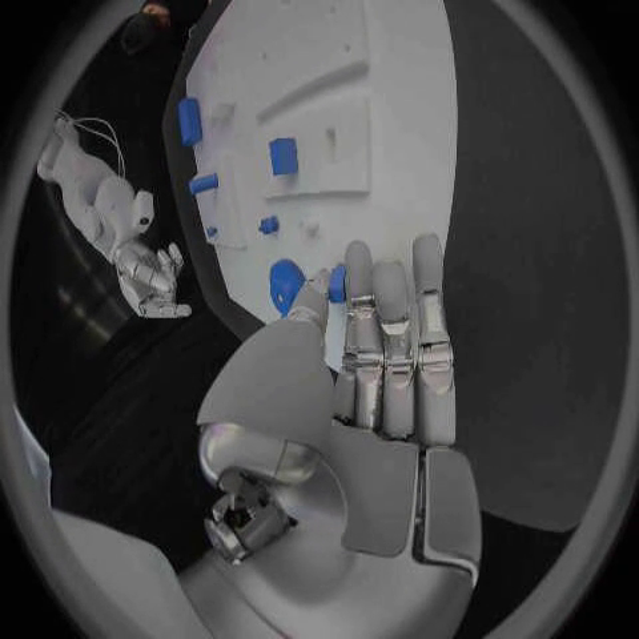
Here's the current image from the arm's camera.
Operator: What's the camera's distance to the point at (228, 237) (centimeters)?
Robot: About 23.8 centimeters from the camera.
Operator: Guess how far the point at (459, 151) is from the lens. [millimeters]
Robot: The point at (459, 151) sits about 72 millimeters away.
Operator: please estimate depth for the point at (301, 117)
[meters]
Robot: 0.105 meters.
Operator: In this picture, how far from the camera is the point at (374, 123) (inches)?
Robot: It's 3.6 inches away.
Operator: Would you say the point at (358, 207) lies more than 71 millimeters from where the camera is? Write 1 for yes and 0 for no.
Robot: 1
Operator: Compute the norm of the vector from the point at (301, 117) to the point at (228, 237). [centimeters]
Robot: About 18.5 centimeters.
